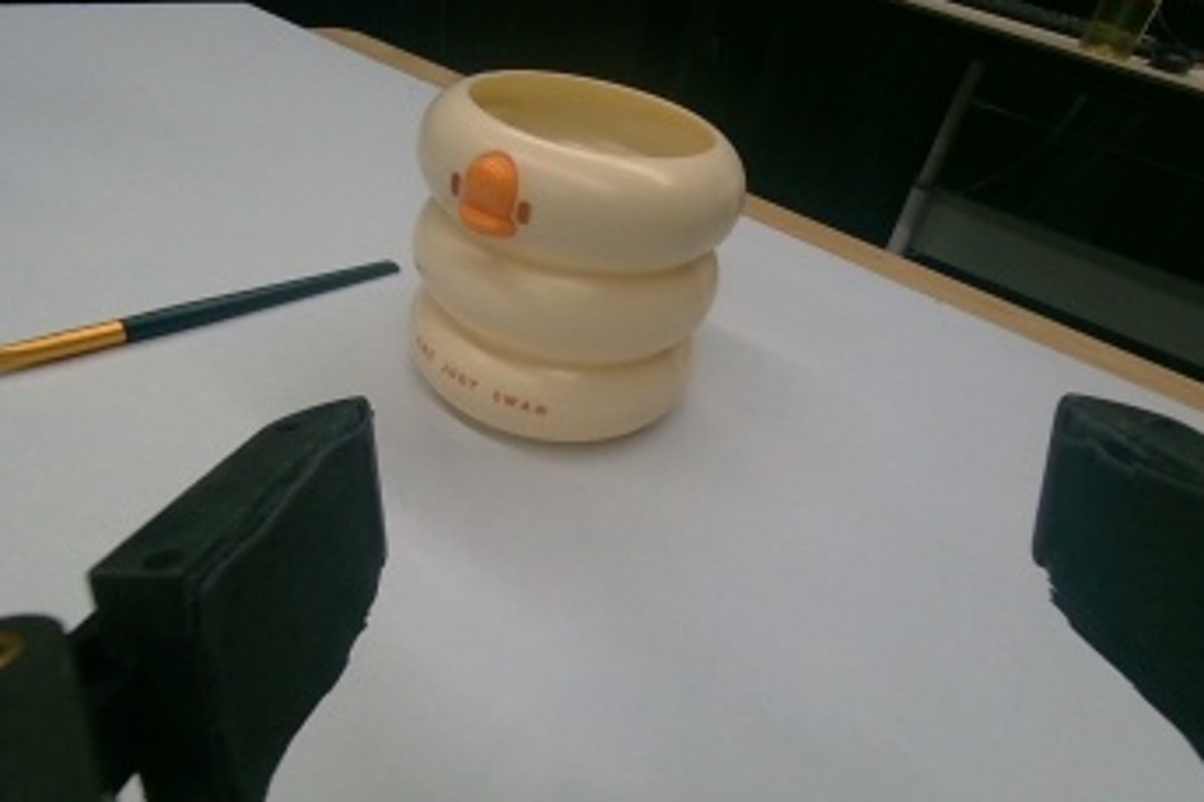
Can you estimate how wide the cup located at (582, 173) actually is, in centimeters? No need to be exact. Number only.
10
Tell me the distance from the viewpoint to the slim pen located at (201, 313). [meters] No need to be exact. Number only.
0.27
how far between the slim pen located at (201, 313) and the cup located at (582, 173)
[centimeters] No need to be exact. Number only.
16
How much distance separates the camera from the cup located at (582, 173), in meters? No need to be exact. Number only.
0.20
